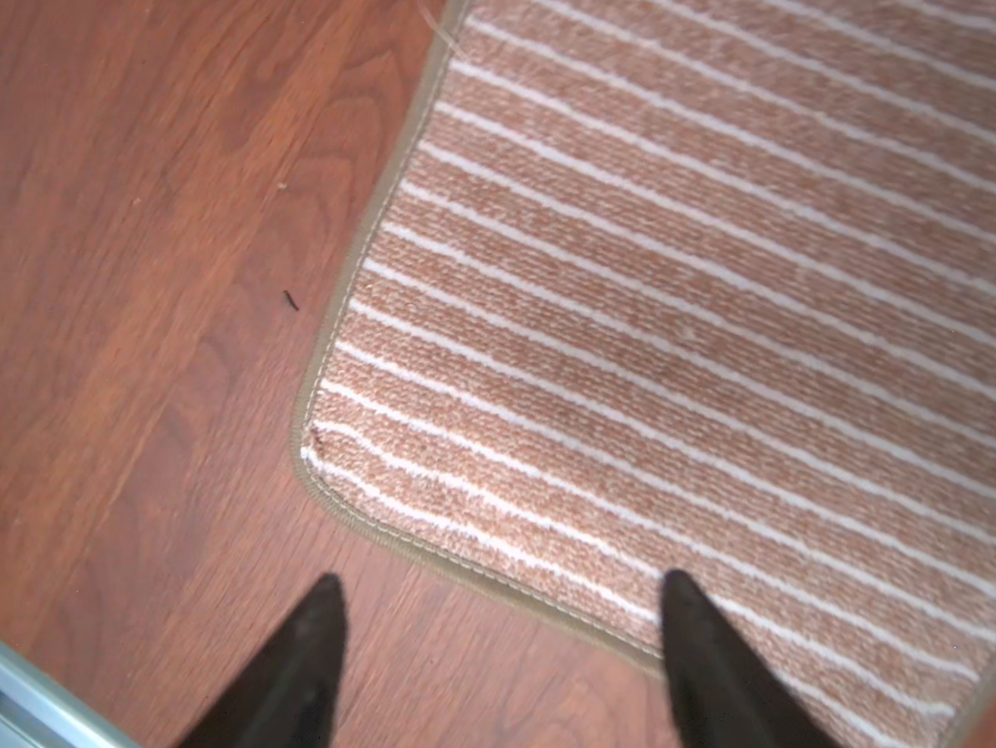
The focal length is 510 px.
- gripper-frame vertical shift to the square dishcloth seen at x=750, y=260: 0.031 m up
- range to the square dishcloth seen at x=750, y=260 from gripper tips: 0.121 m
